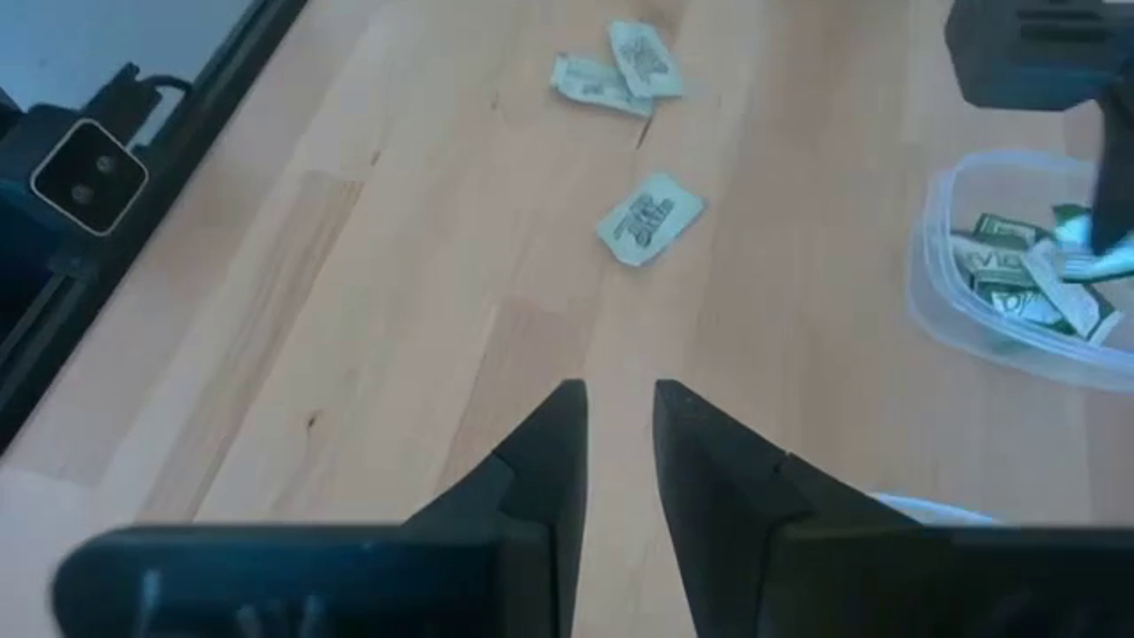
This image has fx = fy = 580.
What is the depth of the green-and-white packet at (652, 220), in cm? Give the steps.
Physical size ≈ 3.3 cm
Edges: (630, 196), (671, 240)
Size in the image = √((671 - 630)² + (240 - 196)²) = 60 px
Distance = focal length × physical size / size in the image = 580 × 3.3 / 60 = 31.9 cm
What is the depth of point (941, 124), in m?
0.338
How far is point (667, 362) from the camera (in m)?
0.276
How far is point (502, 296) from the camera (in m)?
0.287
